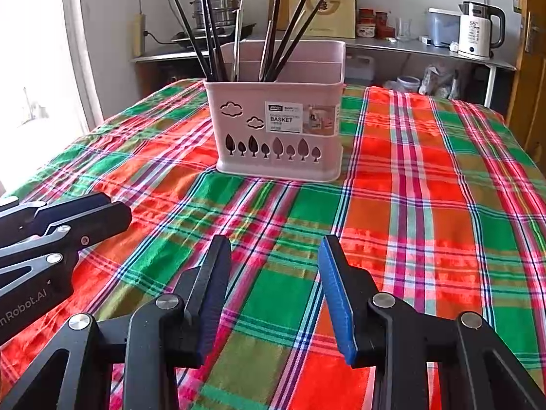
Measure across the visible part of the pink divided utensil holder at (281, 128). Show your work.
Actual span: about 13.9 cm
Edge pixels: (209, 107), (339, 111)
Span in the image = sqrt((339 - 209)^2 + (111 - 107)^2) = 130 px
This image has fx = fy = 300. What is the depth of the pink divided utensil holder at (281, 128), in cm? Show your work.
Distance = focal length * actual span / span in the image = 300 * 13.9 / 130 = 32.1 cm
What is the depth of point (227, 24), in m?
1.378
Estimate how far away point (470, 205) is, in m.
0.263
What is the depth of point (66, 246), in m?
0.114
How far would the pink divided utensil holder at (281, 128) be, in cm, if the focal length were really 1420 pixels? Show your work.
Distance = focal length * actual span / span in the image = 1420 * 13.9 / 130 = 151.8 cm
